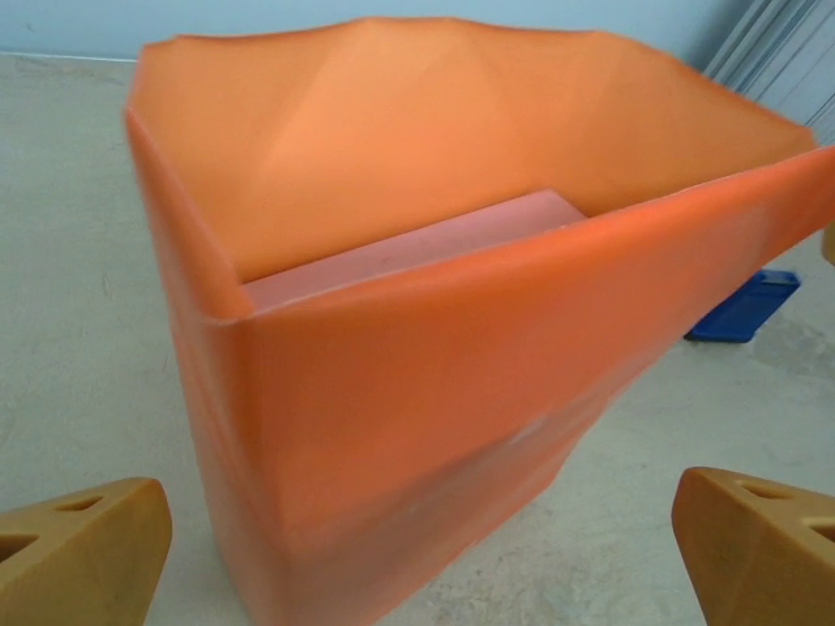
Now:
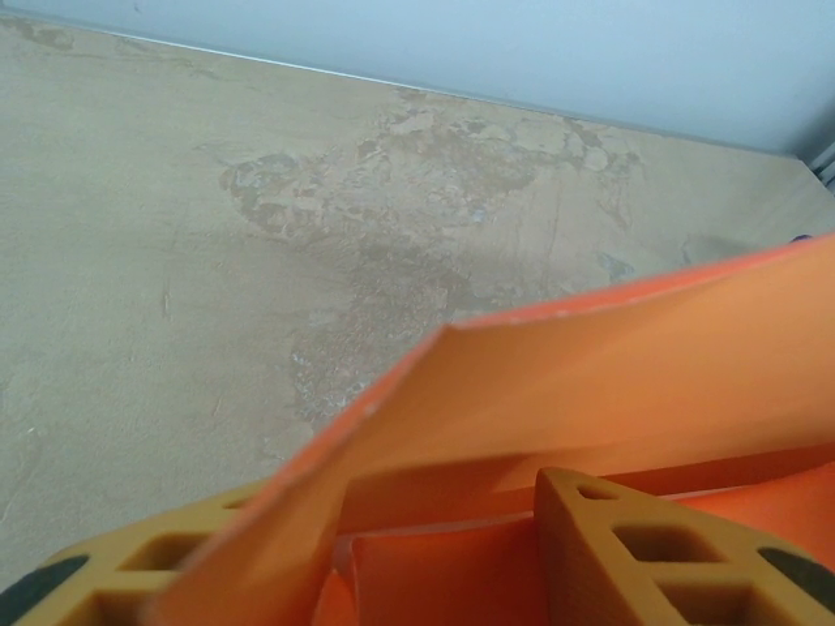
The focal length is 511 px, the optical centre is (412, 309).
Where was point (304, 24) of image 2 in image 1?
[198, 23]
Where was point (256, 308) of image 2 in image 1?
hidden
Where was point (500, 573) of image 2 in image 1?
moved
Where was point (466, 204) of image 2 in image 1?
hidden
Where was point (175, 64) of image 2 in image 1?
[77, 75]
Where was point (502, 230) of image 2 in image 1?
hidden
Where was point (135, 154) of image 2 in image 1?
[53, 161]
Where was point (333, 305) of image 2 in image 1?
hidden
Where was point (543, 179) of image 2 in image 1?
hidden
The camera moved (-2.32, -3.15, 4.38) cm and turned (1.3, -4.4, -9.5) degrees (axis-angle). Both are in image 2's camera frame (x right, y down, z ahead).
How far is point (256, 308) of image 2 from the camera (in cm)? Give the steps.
Match in image 1: hidden, so can't triangulate
Depth ≈ 27.4 cm
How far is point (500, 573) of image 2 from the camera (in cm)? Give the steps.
Match in image 1: it moved, so can't triangulate
Depth ≈ 9.1 cm
